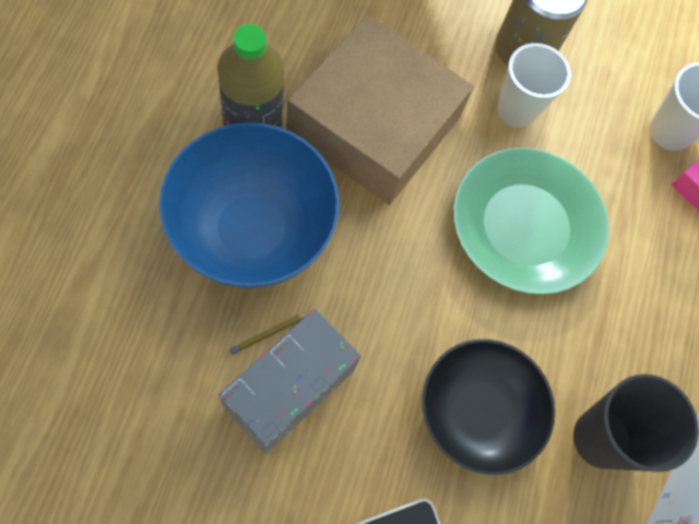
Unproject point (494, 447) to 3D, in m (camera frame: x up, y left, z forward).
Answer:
(-0.181, -0.142, 0.768)

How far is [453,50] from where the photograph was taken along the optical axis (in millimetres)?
931

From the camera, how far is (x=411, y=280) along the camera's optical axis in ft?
2.71

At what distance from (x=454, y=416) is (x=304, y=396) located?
166mm

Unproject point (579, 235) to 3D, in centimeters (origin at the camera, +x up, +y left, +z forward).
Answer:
(2.9, -25.0, 85.4)

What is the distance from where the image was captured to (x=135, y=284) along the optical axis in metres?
0.79

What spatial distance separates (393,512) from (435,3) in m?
0.59

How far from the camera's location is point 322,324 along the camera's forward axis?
2.384 feet

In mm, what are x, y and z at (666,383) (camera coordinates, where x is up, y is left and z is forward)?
(-109, -283, 700)

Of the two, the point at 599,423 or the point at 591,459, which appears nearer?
the point at 599,423

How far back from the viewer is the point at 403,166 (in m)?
0.80

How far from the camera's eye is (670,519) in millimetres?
722

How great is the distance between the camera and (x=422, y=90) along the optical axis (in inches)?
32.60

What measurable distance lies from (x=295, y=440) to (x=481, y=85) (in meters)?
0.46

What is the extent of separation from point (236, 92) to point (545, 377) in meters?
0.41

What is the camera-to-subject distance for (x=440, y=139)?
0.87m

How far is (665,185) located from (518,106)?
19.8 centimetres

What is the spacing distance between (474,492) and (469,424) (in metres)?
0.07

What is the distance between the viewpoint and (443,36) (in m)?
0.94
